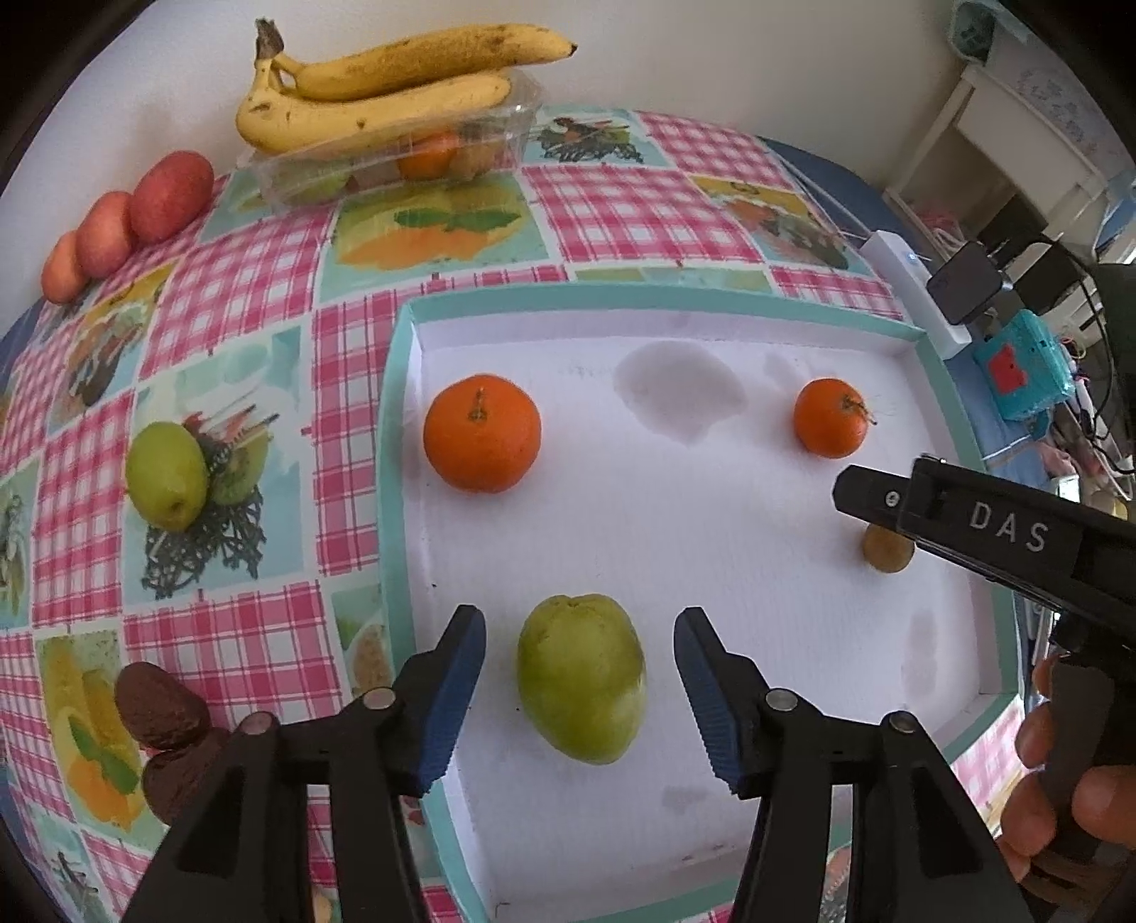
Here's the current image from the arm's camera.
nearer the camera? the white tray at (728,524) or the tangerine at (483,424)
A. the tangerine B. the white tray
A
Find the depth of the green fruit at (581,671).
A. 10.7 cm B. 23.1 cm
A
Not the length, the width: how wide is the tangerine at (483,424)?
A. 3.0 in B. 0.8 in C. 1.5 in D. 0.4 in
C
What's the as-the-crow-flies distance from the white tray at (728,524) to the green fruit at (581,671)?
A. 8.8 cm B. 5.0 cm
A
